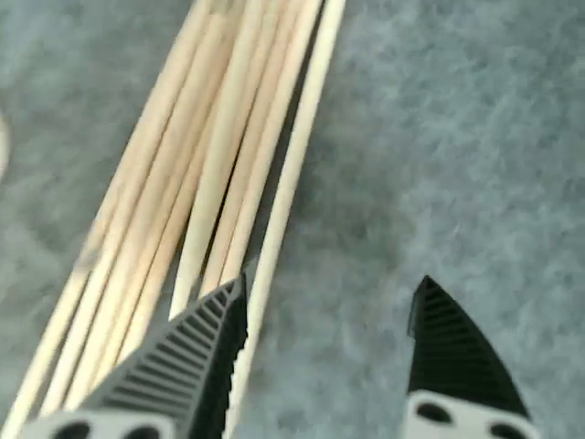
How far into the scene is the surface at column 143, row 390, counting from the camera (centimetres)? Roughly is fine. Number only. 8
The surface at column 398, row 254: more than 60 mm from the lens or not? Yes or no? Yes.
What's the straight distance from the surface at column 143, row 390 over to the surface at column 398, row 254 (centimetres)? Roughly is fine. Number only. 9
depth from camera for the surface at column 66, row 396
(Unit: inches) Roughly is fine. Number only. 6
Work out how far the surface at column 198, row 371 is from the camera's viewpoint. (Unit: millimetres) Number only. 88
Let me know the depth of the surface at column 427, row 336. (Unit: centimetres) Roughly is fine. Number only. 10
